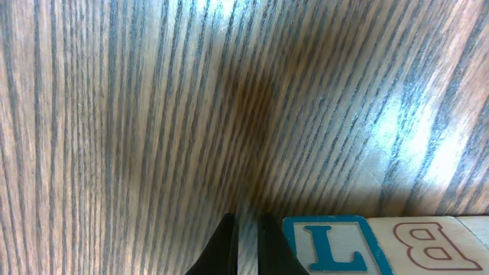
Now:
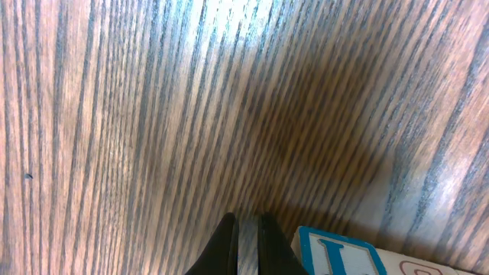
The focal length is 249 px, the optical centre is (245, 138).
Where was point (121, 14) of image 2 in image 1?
out of view
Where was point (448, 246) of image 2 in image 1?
[459, 190]
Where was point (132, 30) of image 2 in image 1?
out of view
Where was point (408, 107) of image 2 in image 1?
[419, 28]
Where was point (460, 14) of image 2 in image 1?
out of view
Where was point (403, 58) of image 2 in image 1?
out of view
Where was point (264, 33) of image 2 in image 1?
out of view
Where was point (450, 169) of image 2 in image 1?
[464, 103]
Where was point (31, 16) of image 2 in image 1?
out of view
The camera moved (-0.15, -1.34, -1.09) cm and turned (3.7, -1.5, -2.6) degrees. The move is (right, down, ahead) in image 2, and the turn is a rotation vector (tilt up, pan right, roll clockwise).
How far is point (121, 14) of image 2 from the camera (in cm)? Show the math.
Same point in image 1: out of view, so can't triangulate
Estimated depth ≈ 8.1 cm
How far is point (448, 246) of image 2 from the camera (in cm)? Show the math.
Same point in image 1: (459, 190)
Lens distortion: small
Corrected for the turn = (459, 190) rotated by (-3.7, 1.5, 2.6) degrees = (471, 219)
Parallax in y = 219 − 246 = -27 px
Pixels from centre = 219 − 138 = 81 px
Depth = (focal length × move down − pixels from centre × move ahead) ÷ parallax = (249 × (-1.34) − 81 × (-1.09)) ÷ (-27) = (-333.66 − (-88.29)) ÷ (-27) = -245.37 ÷ (-27) = 9.1 cm
